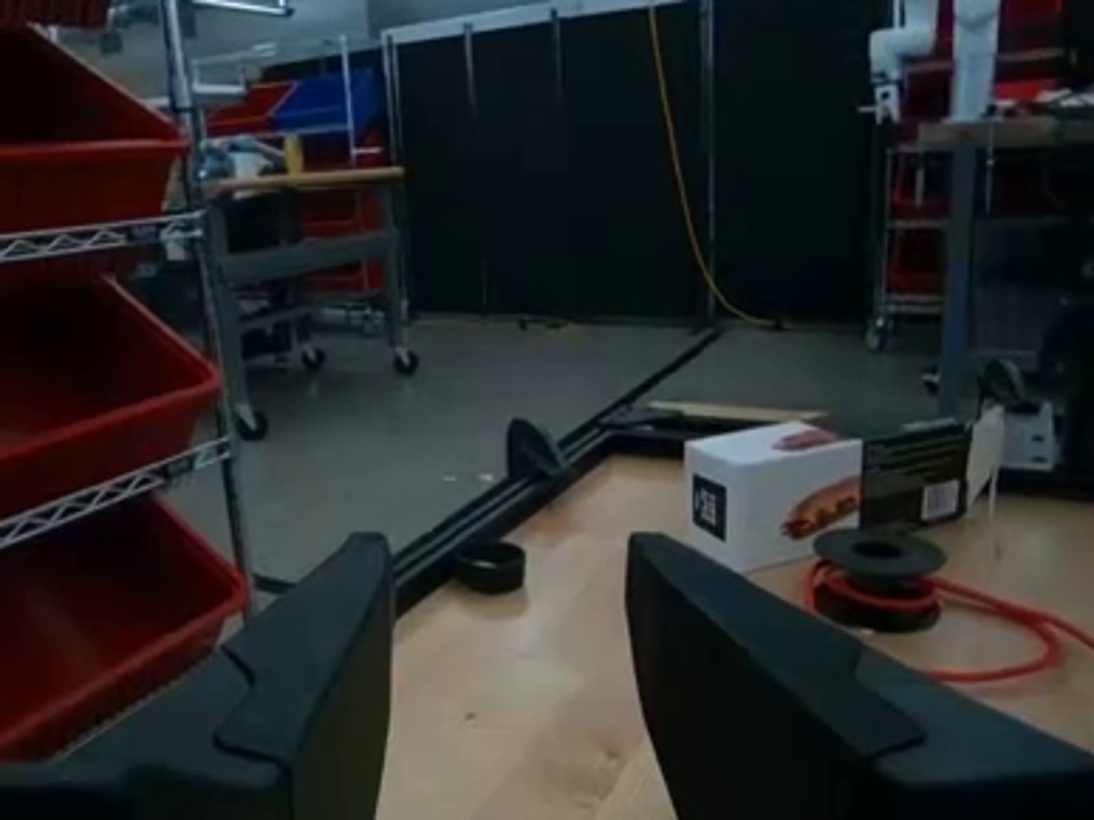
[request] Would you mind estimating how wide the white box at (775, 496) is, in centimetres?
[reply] about 10.7 cm
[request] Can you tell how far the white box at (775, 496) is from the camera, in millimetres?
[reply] about 557 mm
